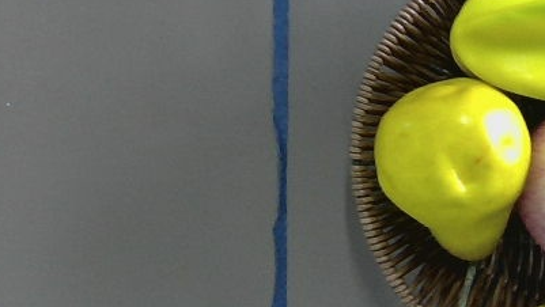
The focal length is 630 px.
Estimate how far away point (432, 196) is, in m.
0.281
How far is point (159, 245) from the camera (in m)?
0.390
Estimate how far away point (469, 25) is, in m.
0.302
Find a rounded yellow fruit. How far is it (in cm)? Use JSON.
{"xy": [453, 141], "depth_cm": 27.6}
